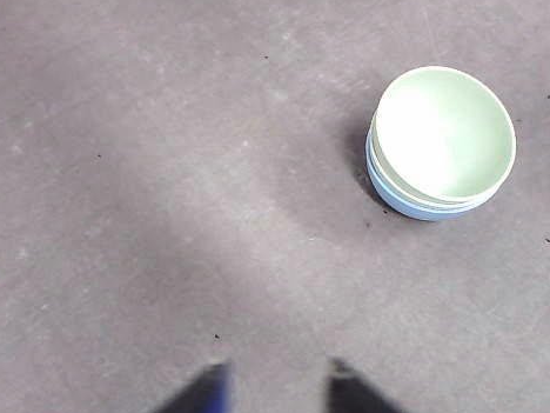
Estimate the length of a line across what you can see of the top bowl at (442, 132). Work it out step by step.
True size ≈ 14.1 cm
Edges: (381, 99), (509, 171)
Apparent size = sqrt((509 - 381)^2 + (171 - 99)^2) = 147 px
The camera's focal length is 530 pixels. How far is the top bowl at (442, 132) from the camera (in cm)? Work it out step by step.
Distance from the camera = focal length * true size / apparent size = 530 * 14.1 / 147 = 50.8 cm
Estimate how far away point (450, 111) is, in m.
0.556
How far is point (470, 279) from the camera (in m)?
0.535
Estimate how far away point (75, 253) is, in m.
0.537
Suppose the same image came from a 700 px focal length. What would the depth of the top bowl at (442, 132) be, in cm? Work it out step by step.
Distance from the camera = focal length * true size / apparent size = 700 * 14.1 / 147 = 67.1 cm
